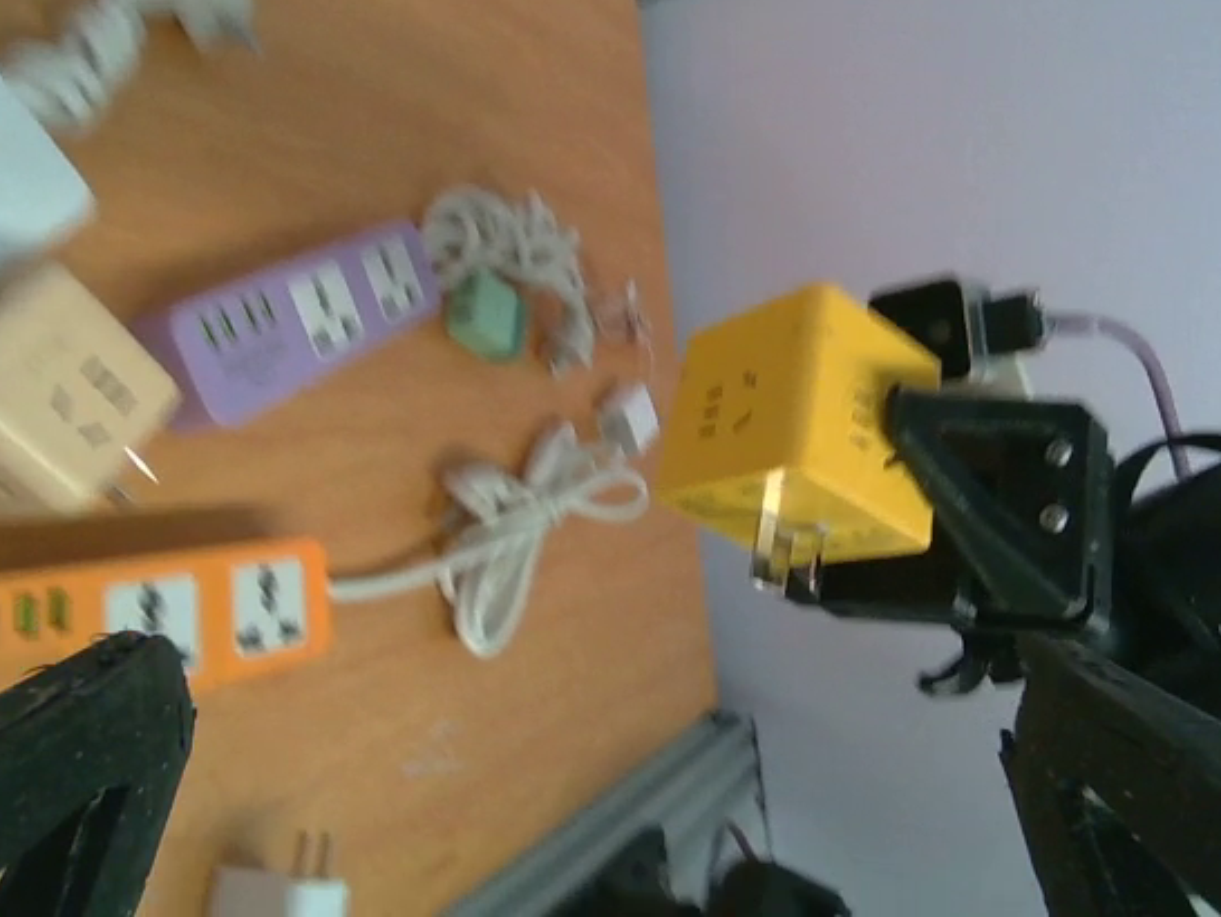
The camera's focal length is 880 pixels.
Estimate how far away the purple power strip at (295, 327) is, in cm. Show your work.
True size: about 5.2 cm
Edges: (269, 266), (317, 379)
Size in the image = sqrt((317 - 269)^2 + (379 - 266)^2) = 123 px
Distance from the camera = focal length * true size / size in the image = 880 * 5.2 / 123 = 37.2 cm
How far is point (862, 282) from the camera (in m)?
0.767
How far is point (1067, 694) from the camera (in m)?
0.081
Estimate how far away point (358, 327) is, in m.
0.404
